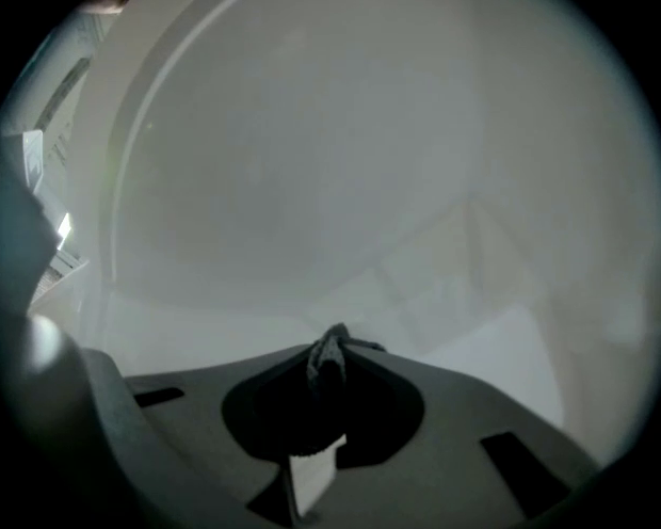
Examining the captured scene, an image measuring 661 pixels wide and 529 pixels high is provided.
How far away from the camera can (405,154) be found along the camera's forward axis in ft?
0.379

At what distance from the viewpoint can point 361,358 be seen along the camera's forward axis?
0.080m

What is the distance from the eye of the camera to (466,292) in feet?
0.312

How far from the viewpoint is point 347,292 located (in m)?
0.140

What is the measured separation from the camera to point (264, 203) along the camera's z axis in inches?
5.25

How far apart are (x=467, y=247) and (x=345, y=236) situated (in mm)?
99

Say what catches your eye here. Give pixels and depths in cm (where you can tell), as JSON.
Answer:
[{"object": "dim white inner wall", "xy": [340, 174], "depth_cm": 12.4}, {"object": "small grey cloth", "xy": [331, 350]}]

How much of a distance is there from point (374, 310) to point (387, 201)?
0.092m

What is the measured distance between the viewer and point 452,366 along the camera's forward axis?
3.35 inches

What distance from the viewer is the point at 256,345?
7.12 inches

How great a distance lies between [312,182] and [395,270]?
100 millimetres

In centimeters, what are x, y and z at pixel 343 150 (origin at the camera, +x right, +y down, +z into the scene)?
(1.1, -9.4, 11.6)

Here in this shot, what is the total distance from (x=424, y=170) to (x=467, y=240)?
0.227ft

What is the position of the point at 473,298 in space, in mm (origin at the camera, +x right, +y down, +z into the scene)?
(102, 24, 91)

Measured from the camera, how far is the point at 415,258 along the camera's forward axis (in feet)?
0.393

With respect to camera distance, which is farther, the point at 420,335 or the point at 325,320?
the point at 325,320

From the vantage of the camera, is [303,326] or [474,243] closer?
[474,243]

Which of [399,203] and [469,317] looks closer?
[469,317]
